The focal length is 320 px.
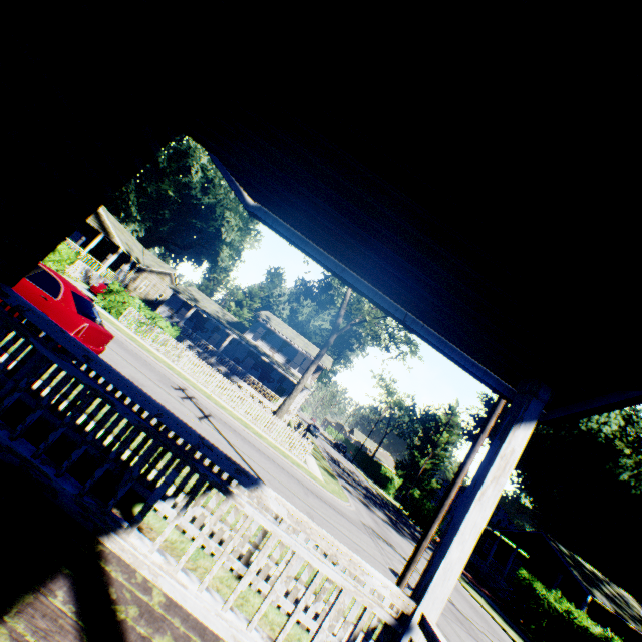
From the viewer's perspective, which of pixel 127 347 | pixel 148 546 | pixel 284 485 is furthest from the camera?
pixel 127 347

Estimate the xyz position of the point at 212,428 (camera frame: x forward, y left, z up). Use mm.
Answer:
(12820, 4347, -4307)

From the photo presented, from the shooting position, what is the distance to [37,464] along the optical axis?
2.75 m

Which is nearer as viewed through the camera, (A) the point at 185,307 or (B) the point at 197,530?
(B) the point at 197,530

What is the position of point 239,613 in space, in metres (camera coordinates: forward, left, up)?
(2.87, 0.73, -2.61)

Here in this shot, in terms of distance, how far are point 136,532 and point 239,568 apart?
3.05 meters

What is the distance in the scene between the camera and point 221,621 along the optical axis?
265cm

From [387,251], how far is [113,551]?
11.6 ft

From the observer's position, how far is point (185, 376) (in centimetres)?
1888

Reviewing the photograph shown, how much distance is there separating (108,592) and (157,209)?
7566 centimetres

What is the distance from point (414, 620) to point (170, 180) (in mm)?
75216

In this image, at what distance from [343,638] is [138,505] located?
168 inches

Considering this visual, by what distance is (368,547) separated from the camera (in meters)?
12.7

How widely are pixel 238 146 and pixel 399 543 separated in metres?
21.3

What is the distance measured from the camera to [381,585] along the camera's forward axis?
2.84 m

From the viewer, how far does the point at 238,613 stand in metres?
2.86

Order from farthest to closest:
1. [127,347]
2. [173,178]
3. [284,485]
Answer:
[173,178], [127,347], [284,485]

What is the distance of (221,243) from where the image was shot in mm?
70125

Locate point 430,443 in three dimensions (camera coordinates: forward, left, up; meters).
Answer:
(52.25, -17.88, -20.00)

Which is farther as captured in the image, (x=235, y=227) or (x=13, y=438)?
(x=235, y=227)

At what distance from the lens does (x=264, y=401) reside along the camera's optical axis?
3291cm

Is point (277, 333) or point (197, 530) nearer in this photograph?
point (197, 530)

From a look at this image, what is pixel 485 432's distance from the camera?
349 inches
